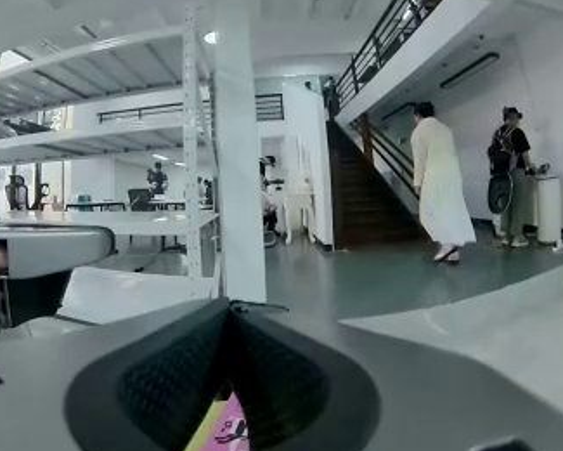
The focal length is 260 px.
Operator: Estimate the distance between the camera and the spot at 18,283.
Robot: 0.15 m
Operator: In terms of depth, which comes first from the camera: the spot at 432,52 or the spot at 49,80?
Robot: The spot at 49,80
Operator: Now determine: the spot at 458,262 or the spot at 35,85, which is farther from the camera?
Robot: The spot at 458,262
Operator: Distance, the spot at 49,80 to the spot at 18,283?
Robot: 1.67 m
